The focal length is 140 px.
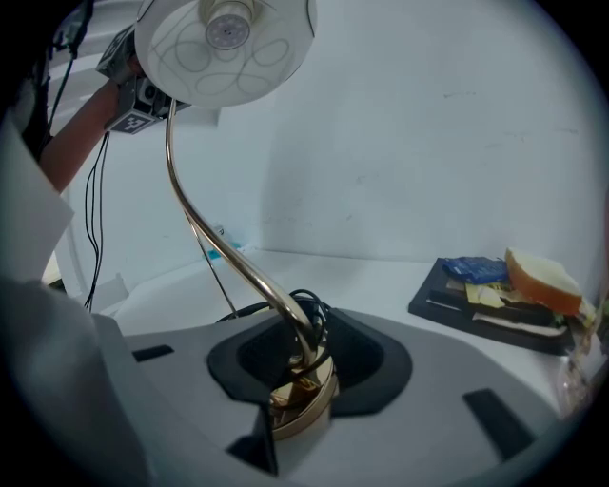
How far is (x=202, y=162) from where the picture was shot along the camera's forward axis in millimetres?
644

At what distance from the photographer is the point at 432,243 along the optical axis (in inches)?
9.01

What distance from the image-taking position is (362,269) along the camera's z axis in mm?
278

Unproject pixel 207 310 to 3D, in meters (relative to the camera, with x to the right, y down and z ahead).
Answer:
(-0.192, 0.135, 0.230)

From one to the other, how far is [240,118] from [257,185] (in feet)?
1.09

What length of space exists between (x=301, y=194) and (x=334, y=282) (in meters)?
0.26

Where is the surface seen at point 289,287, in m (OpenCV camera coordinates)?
(-0.034, 0.091, 0.270)

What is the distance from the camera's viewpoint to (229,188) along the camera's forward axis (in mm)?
664

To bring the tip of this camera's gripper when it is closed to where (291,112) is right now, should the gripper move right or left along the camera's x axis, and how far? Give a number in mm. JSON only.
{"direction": "left", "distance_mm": 37}

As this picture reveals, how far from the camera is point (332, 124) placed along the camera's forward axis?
0.915 ft

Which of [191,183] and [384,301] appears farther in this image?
[191,183]

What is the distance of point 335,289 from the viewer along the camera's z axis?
0.23m

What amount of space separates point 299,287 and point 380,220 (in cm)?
21.9

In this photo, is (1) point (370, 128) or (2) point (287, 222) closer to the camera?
(1) point (370, 128)

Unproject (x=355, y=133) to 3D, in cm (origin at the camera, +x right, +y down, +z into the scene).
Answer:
(10.4, -23.1, 25.8)

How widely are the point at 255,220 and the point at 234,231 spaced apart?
0.23 metres

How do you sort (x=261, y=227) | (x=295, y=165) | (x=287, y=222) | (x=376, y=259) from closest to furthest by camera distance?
(x=376, y=259) < (x=295, y=165) < (x=287, y=222) < (x=261, y=227)

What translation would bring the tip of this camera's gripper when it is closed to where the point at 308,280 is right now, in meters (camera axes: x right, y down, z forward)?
(0.010, 0.026, 0.178)

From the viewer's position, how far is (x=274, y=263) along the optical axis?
16.33 inches

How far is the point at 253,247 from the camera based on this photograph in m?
0.66

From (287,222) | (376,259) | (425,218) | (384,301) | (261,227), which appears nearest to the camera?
(384,301)

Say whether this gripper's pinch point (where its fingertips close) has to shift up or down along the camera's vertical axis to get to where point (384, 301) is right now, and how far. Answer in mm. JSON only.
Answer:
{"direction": "down", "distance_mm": 31}

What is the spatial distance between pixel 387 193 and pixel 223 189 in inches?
31.30

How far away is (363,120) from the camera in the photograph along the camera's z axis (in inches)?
9.28

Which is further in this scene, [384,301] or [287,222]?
[287,222]

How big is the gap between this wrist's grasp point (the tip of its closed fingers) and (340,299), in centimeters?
12.0

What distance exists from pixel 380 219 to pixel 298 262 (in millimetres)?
233
